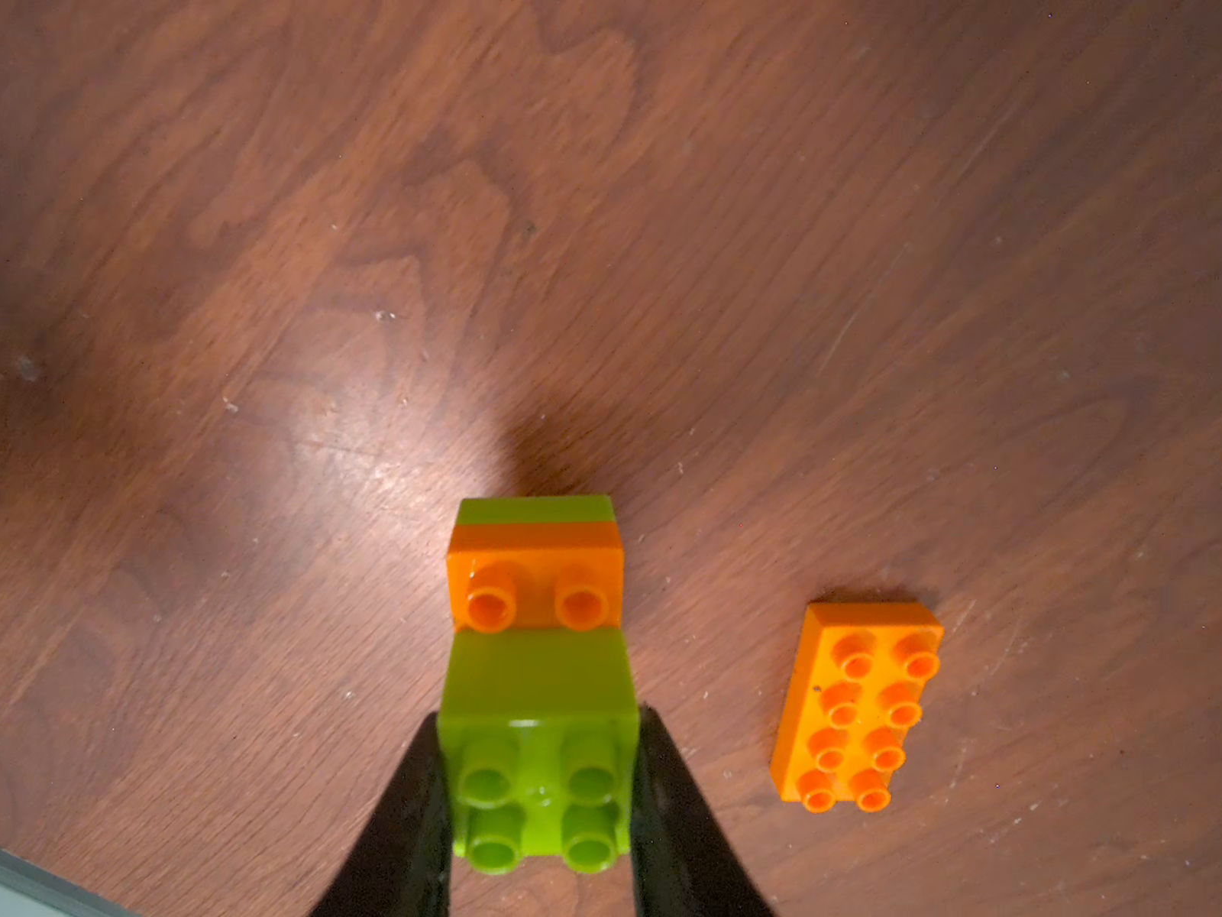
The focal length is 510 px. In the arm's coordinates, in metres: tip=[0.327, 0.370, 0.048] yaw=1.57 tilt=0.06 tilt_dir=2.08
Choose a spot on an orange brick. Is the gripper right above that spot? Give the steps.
Orange brick: at (870, 647)
Going straight down, the gripper lands at: (552, 743)
Offset right in the image ≈ 0.082 m
Offset up in the image ≈ -0.011 m (measured in the arm's xy plane; from this camera angle, the point appears above the landing spot)
Image right, in the arm's axes = (cos(yaw), sin(yaw)) = (cos(1.57), sin(1.57)) = (0.001, 1.000)
Image up, in the arm's axes = (-sin(yaw), cos(yaw)) = (-1.000, 0.001)
Move = offset right × image right + offset up × image up = 0.082 × (0.001, 1.000) + (-0.011) × (-1.000, 0.001) = (0.011, 0.082) m
New position = tip + move = (0.327, 0.370) + (0.011, 0.082) = (0.338, 0.452) m
Distance to move = √(0.011² + 0.082²) = 0.083 m
Lined up (within 0.02 m)? 0.083 ≥ 0.02, so no
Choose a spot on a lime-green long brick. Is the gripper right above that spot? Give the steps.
Lime-green long brick: at (538, 711)
Going straight down, the gripper lands at: (552, 743)
Offset right in the image ≈ -0.003 m
Offset up in the image ≈ 0.017 m
Image right, in the arm's axes = (cos(yaw), sin(yaw)) = (cos(1.57), sin(1.57)) = (0.001, 1.000)
Image up, in the arm's axes = (-sin(yaw), cos(yaw)) = (-1.000, 0.001)
Move = offset right × image right + offset up × image up = -0.003 × (0.001, 1.000) + 0.017 × (-1.000, 0.001) = (-0.017, -0.003) m
New position = tip + move = (0.327, 0.370) + (-0.017, -0.003) = (0.310, 0.367) m
Distance to move = √((-0.017)² + (-0.003)²) = 0.017 m
Lined up (within 0.02 m)? 0.017 < 0.02, so yes
